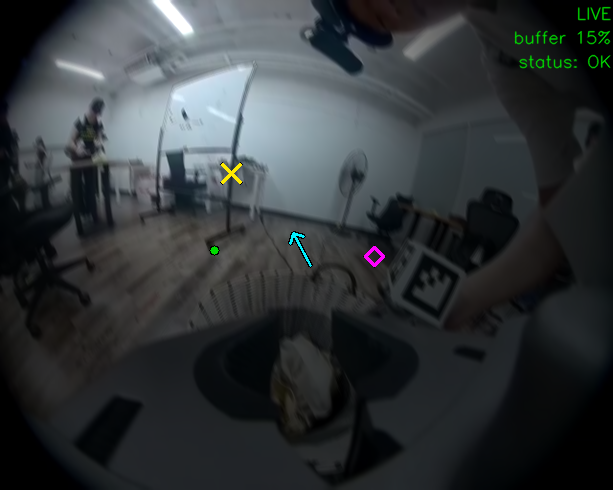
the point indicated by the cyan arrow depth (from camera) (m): 2.0
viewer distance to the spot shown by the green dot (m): 1.1
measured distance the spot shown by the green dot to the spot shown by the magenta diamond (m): 1.8
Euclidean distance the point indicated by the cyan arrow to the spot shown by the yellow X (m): 1.1
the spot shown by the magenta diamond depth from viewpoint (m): 1.8
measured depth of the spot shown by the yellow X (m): 1.1
